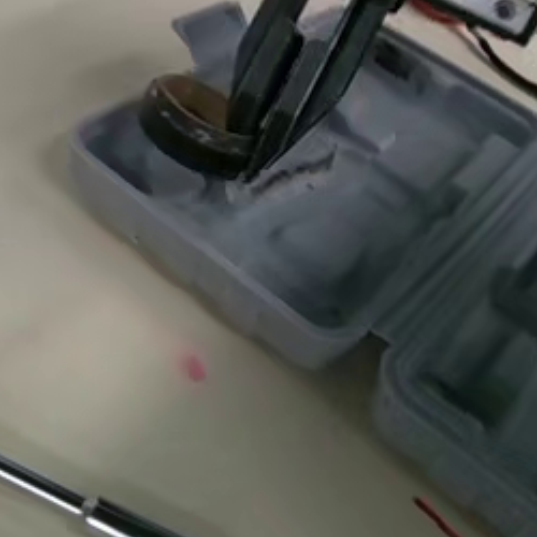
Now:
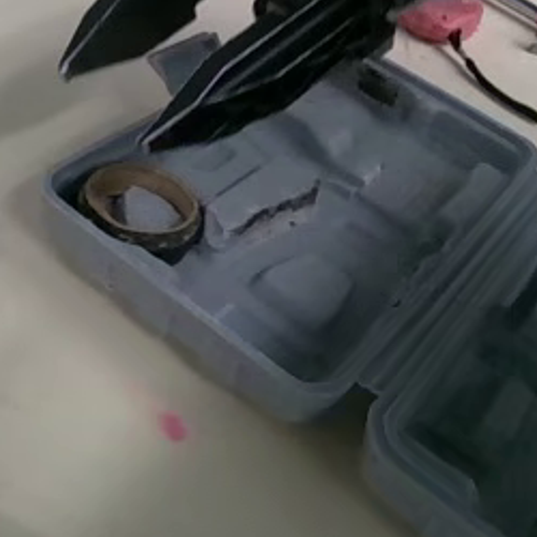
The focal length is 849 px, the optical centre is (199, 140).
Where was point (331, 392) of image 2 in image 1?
[347, 338]
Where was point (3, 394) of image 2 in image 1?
[33, 331]
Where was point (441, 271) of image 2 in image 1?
[453, 234]
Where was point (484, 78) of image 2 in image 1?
[497, 57]
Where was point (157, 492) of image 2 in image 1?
[179, 426]
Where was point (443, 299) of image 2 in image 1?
[454, 259]
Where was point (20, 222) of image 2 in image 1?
[49, 176]
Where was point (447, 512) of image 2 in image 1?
[455, 451]
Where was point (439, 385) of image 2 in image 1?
[449, 338]
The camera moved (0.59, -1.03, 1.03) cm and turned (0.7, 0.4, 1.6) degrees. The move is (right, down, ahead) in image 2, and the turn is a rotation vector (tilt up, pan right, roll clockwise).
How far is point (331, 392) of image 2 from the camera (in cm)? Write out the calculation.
In image 1: (347, 338)
Lens distortion: small
Without the rotation = (347, 338) rotated by (-0.7, -0.4, -1.6) degrees = (347, 345)
Disparity in y = 345 - 392 = -47 px
Pixels from centre = 345 - 140 = 205 px
Depth = (focal length · move down - pixels from centre · move ahead) / disparity = (849 · (-1.03) - 205 · 1.03) / (-47) = (-874.47 - 211.15) / (-47) = -1085.62 / (-47) = 23.1 cm
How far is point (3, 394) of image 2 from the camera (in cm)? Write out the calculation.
In image 1: (33, 331)
Lens distortion: small
Without the rotation = (33, 331) rotated by (-0.7, -0.4, -1.6) degrees = (32, 347)
Disparity in y = 347 - 394 = -47 px
Pixels from centre = 347 - 140 = 207 px
Depth = (focal length · move down - pixels from centre · move ahead) / disparity = (849 · (-1.03) - 207 · 1.03) / (-47) = (-874.47 - 213.21) / (-47) = -1087.68 / (-47) = 23.1 cm
